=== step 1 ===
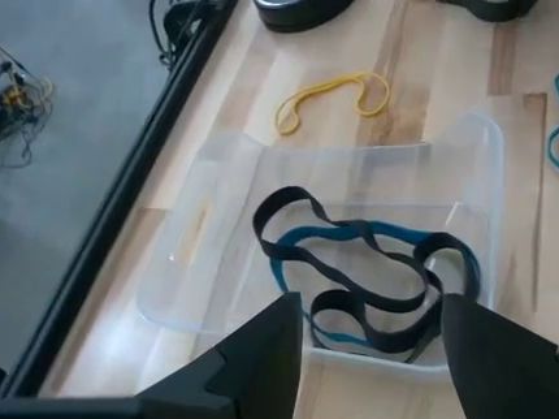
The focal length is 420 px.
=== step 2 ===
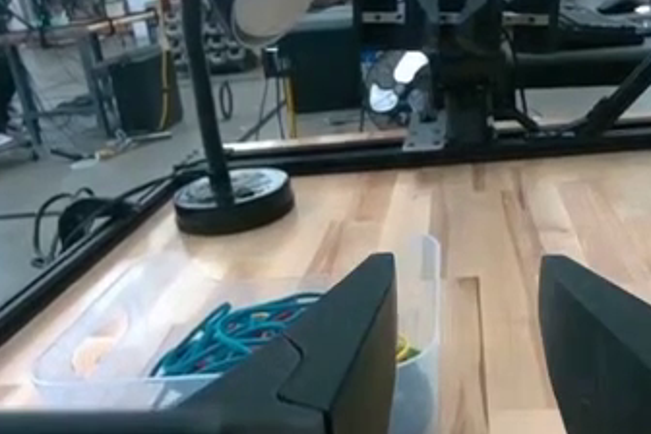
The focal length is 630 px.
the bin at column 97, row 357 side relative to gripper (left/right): Left
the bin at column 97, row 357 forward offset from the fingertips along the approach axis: 9 inches
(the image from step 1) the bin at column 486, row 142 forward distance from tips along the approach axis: 9 inches
